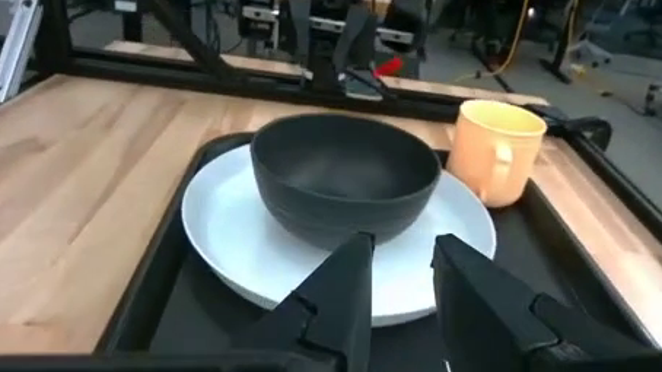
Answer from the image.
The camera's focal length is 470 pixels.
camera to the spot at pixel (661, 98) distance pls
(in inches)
138.2 inches

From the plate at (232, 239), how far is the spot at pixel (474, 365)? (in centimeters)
31.5 centimeters

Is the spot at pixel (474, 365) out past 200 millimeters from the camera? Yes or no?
no

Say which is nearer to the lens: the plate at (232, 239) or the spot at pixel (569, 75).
the plate at (232, 239)

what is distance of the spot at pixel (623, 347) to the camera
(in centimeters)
5.7 centimeters

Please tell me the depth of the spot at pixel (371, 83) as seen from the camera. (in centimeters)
69.3 centimeters

